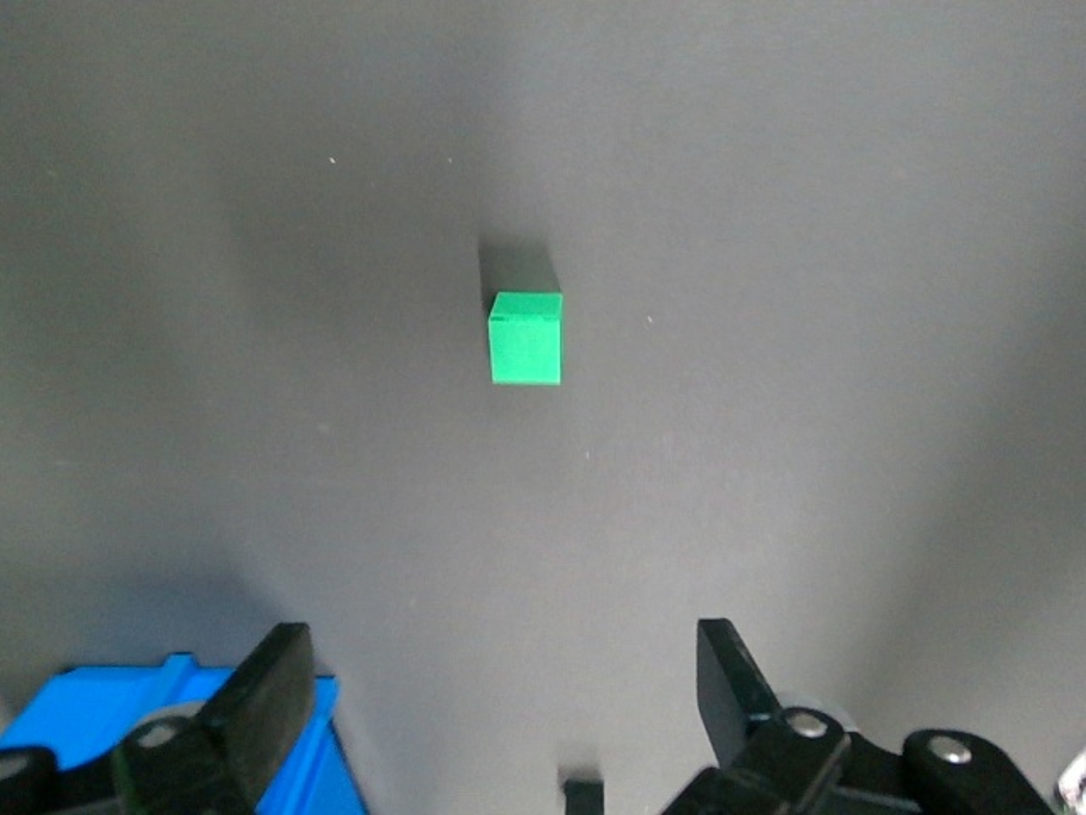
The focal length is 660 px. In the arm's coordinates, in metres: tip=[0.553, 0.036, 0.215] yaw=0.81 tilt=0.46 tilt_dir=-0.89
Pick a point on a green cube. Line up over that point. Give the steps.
Green cube: at (526, 318)
Spot straight below the gripper: (548, 342)
Offset right in the picture ≈ -0.011 m
Offset up in the picture ≈ 0.012 m
Picture right, in the arm's axes = (cos(yaw), sin(yaw)) = (cos(0.81), sin(0.81)) = (0.689, 0.724)
Picture up, in the arm's axes = (-sin(yaw), cos(yaw)) = (-0.724, 0.689)
Move = offset right · picture right + offset up · picture up = -0.011 · (0.689, 0.724) + 0.012 · (-0.724, 0.689) = (-0.016, 0.000) m
Target = tip + move = (0.553, 0.036) + (-0.016, 0.000) = (0.537, 0.036) m
Distance to move = √((-0.016)² + 0.000²) = 0.016 m
Lined up already (within 0.02 m)? 0.016 < 0.02, so yes
